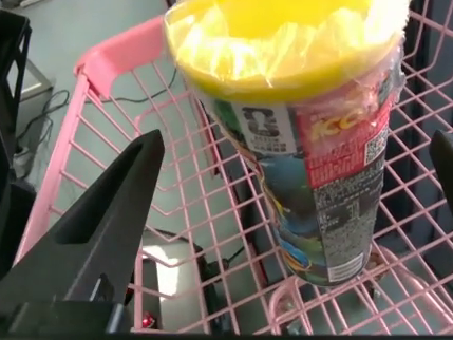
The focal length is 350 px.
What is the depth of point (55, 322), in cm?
5.9
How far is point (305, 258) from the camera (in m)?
0.20
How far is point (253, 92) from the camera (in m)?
0.09
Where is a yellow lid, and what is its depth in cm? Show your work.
Pixel: (282, 29)
Edges: (166, 33), (401, 33)
Size in the image = 401 - 166 = 235 px
True size ≈ 6.5 cm
Distance = focal length · true size / size in the image = 350 · 6.5 / 235 = 9.7 cm
